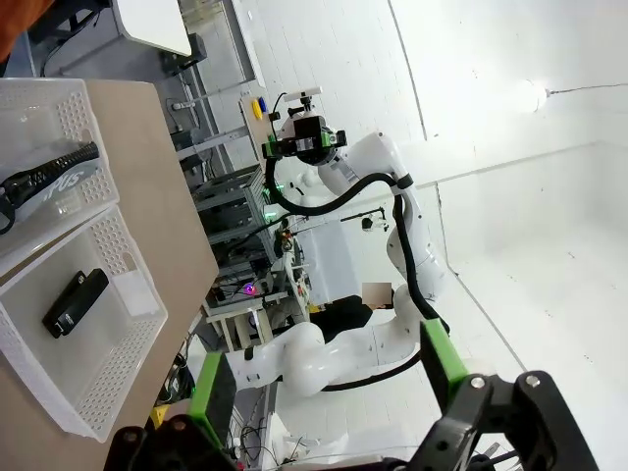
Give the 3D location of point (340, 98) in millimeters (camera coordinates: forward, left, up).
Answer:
(3698, -366, 1595)

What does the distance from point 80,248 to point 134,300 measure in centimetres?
12.9

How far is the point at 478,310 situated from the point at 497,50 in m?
3.113

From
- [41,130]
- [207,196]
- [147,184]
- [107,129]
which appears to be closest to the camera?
[41,130]

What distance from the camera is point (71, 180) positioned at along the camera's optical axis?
43.3cm

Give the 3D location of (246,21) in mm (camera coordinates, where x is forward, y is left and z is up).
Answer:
(3226, 646, 2351)

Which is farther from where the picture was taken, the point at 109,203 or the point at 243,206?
the point at 243,206

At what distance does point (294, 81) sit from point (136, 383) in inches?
143.95

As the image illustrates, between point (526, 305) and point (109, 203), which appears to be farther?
point (526, 305)

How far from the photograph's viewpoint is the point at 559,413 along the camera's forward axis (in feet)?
0.222

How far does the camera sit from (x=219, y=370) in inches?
4.88

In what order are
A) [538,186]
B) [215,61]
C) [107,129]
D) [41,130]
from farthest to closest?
[538,186] > [215,61] > [107,129] > [41,130]

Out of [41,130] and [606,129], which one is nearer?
[41,130]

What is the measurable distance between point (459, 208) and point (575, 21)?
10.669 feet

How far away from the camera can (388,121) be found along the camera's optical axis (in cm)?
381.7

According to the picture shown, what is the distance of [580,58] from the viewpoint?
10.874 feet

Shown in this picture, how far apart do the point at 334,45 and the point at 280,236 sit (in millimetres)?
2161

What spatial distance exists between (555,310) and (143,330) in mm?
4039

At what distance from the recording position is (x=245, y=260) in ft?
11.225

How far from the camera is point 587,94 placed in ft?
11.571

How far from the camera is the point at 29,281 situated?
377mm

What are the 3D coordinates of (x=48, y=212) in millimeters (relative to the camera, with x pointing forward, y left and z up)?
(443, 397, 47)

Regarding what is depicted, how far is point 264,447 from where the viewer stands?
44.67 inches
